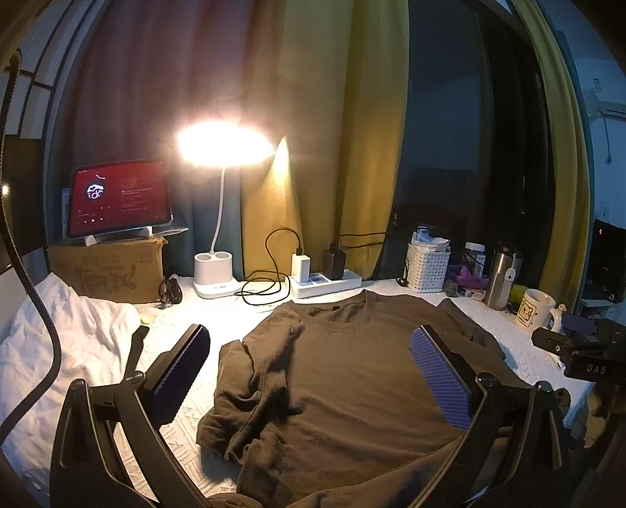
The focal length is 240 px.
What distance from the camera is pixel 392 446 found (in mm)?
195

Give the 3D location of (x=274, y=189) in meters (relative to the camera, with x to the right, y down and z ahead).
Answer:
(-0.085, -0.149, 0.506)

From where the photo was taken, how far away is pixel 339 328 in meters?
0.43

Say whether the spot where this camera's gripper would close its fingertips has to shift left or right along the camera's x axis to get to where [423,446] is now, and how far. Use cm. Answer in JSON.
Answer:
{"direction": "right", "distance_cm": 12.5}

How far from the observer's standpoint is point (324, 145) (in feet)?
1.65

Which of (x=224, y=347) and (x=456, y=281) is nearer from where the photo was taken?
(x=224, y=347)

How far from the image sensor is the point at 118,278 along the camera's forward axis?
14.00 inches

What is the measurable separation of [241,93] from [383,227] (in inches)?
18.08

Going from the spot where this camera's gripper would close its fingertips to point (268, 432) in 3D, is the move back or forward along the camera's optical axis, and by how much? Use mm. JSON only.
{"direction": "forward", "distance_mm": 62}

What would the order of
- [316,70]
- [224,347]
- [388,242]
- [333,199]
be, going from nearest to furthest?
[224,347] → [316,70] → [333,199] → [388,242]

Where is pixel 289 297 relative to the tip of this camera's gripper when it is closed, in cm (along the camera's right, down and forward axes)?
(-5.2, 5.4, 40.2)

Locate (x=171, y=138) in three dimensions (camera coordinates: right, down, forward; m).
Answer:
(-0.309, -0.261, 0.415)

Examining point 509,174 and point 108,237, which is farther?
point 509,174

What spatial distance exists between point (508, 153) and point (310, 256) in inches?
41.74

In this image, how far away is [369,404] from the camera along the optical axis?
0.26 metres

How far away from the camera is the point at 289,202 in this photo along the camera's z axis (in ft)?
1.69

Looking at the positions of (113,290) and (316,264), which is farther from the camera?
(316,264)

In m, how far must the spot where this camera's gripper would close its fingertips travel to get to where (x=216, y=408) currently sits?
0.17

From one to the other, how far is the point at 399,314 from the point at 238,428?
0.39 metres

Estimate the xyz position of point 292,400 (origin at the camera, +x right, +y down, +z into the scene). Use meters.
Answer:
(-0.026, 0.172, 0.254)

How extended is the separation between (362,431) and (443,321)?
28.6 cm

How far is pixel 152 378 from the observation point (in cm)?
6.2

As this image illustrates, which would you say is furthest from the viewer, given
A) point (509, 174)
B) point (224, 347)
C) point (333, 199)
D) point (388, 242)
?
point (509, 174)

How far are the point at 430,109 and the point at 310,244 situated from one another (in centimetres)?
64.7

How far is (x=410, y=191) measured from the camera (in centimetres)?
69.1

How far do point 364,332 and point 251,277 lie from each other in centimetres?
32.8

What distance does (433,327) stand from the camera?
405 mm
